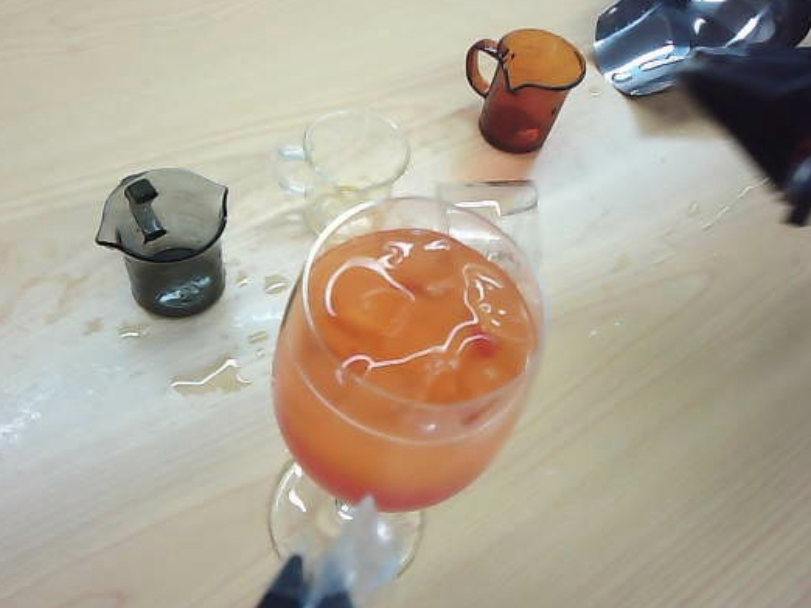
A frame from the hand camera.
What's the approach distance from the fingertips to the cup at (539, 66)?
1. 0.61m
2. 0.43m
2
lateral delta fingertips to the cup at (539, 66)
1. right: 0.11m
2. left: 0.11m
1
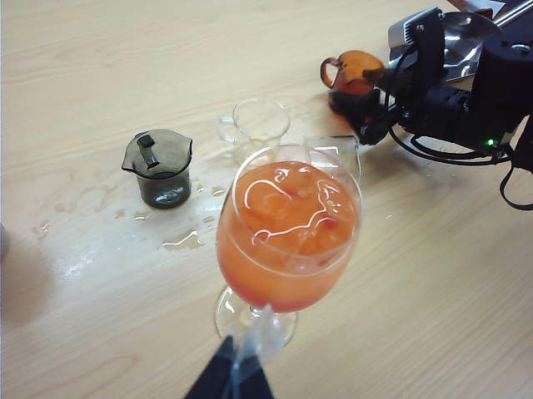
What's the approach distance from the fingertips to the cup at (258, 124)?
1. 0.40m
2. 0.23m
1
